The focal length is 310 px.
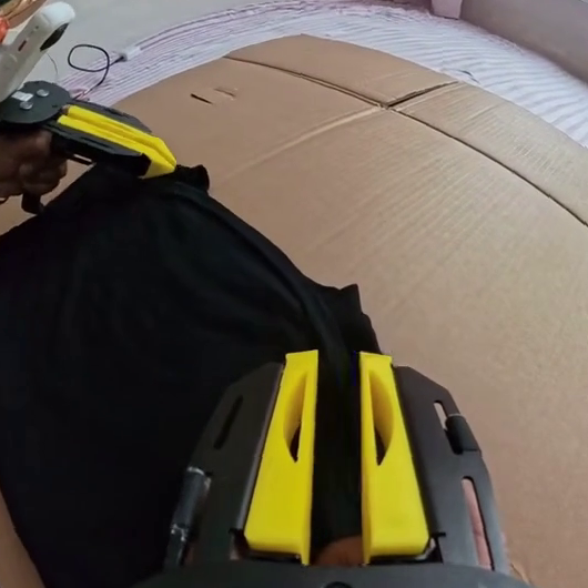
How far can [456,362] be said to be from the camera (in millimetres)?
267

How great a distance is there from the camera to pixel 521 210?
1.272ft

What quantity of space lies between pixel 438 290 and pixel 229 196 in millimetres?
299

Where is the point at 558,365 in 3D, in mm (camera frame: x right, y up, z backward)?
(284, -64, -251)

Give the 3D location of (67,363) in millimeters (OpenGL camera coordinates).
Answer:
(-251, -62, -290)

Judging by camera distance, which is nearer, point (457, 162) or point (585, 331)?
point (585, 331)

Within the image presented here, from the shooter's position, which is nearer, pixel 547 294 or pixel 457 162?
pixel 547 294

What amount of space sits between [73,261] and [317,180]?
1.141 ft

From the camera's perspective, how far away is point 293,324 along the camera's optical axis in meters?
0.288

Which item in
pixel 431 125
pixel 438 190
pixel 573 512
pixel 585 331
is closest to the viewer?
pixel 573 512

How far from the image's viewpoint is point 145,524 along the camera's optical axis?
0.633ft

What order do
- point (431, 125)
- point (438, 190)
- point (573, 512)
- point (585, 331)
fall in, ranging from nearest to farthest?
point (573, 512) < point (585, 331) < point (438, 190) < point (431, 125)

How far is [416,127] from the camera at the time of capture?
52.2cm

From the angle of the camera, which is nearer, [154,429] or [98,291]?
[154,429]

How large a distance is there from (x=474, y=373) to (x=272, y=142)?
46.1cm

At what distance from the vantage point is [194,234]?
369mm

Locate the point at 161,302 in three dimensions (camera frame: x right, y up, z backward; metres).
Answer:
(-0.141, -0.005, -0.321)

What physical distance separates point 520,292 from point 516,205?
0.173 meters

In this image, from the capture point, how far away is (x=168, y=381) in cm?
27.0

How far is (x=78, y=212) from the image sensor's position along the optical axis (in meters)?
0.422

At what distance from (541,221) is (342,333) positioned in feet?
1.225

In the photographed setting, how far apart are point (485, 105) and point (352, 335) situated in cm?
70.9

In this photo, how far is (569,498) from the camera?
17.3cm
